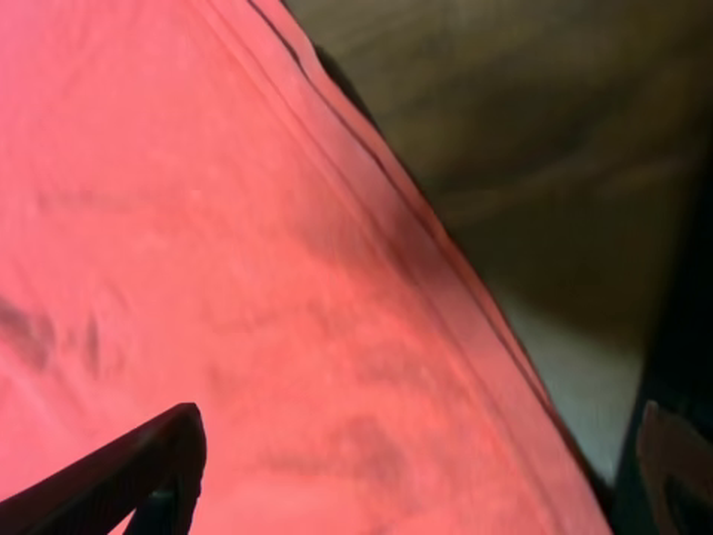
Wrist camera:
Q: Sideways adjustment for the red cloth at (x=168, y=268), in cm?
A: left: 10.2 centimetres
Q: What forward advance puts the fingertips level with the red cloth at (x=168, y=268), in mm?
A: approximately 105 millimetres
